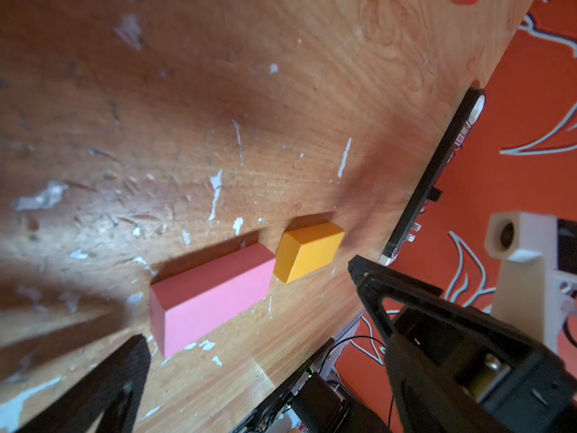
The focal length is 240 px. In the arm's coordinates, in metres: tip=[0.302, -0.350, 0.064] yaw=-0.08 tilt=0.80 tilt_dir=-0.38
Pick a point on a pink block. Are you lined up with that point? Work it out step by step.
Pink block: at (211, 296)
Going straight down, the gripper lands at: (224, 301)
Gap right in the image: about -0.005 m
Gap up in the image: about 0.008 m
Image right, in the arm's axes = (cos(yaw), sin(yaw)) = (cos(-0.08), sin(-0.08)) = (0.997, -0.080)
Image up, in the arm's axes = (-sin(yaw), cos(yaw)) = (0.080, 0.997)
Move = gap right * image right + gap up * image up = -0.005 * (0.997, -0.080) + 0.008 * (0.080, 0.997) = (-0.004, 0.008) m
Target = tip + move = (0.302, -0.350) + (-0.004, 0.008) = (0.298, -0.342) m
Distance to move = sqrt((-0.004)^2 + 0.008^2) = 0.009 m
Lined up (within 0.02 m)? 0.009 < 0.02, so yes
